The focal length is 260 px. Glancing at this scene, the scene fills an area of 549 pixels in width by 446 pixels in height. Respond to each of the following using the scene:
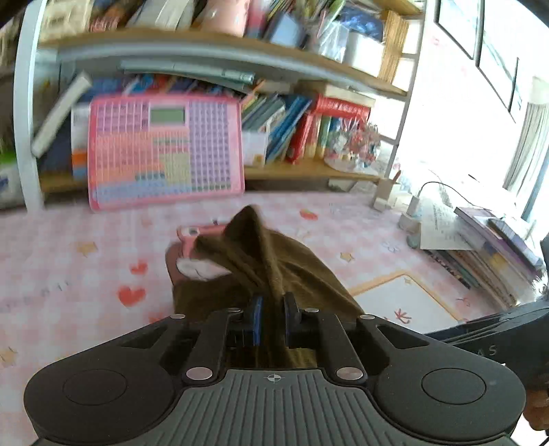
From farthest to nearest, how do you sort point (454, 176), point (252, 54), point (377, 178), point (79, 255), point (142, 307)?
point (454, 176), point (377, 178), point (252, 54), point (79, 255), point (142, 307)

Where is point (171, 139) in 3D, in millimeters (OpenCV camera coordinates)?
(-197, -185, 432)

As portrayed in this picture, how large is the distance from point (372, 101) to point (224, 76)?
47.0cm

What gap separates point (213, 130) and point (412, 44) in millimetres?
651

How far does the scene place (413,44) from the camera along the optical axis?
0.519m

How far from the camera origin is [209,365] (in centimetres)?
6.2

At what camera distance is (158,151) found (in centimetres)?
42.2

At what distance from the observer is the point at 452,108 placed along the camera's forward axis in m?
1.131

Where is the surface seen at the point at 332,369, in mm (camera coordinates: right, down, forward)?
(15, 36, 61)

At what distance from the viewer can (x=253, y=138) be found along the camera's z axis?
1.811ft

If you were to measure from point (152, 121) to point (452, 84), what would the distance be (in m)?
1.607

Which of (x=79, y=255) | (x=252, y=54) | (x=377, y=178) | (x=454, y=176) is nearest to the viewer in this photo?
(x=79, y=255)

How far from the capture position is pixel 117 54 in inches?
14.28

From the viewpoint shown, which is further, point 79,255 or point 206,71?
point 206,71

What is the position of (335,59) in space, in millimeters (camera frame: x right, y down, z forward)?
(132, -393, 457)

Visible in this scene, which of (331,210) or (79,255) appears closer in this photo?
(79,255)

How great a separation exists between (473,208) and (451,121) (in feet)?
3.836

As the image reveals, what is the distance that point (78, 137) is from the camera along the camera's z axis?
0.343 meters

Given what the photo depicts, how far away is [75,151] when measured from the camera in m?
0.355

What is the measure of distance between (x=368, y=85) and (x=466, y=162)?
1232 millimetres

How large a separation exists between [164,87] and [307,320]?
531 mm

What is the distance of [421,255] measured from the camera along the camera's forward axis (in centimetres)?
45.4
